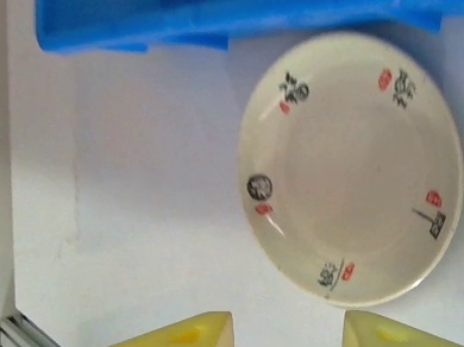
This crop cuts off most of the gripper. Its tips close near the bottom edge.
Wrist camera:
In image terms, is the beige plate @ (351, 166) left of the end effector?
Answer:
no
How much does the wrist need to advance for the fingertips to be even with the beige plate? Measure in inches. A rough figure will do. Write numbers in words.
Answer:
seven inches
